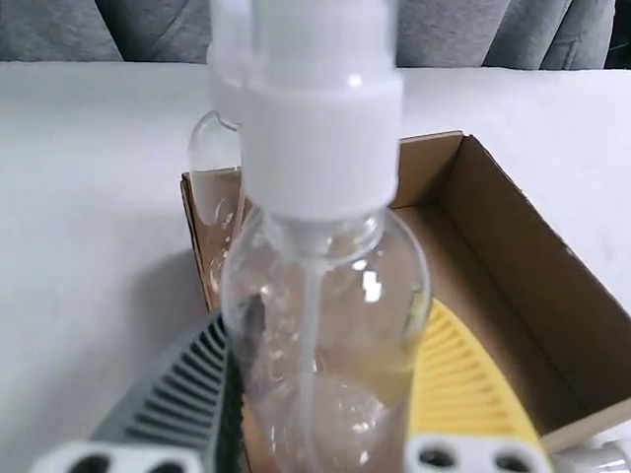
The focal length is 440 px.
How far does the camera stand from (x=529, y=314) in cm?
23.6

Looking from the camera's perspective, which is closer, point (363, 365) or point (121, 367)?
point (363, 365)

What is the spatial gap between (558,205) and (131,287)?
0.942ft

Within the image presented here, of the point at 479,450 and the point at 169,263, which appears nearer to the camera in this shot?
the point at 479,450

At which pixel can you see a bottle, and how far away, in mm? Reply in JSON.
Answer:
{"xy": [324, 295], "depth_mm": 116}

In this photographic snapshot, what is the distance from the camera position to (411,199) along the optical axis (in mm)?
283

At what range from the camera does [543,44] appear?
1.325 ft

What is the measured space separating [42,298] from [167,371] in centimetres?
14.8

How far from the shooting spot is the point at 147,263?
25.5 cm

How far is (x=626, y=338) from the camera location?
188 mm

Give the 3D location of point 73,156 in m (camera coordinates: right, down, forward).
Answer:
(-0.169, -0.057, 0.311)

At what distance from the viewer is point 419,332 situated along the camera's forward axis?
131mm

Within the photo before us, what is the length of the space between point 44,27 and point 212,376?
328 mm

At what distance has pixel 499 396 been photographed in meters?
0.115

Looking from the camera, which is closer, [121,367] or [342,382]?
[342,382]

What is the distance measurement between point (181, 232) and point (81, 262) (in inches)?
2.25

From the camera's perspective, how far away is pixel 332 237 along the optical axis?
0.373ft

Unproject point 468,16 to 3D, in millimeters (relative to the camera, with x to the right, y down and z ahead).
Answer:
(125, -183, 368)
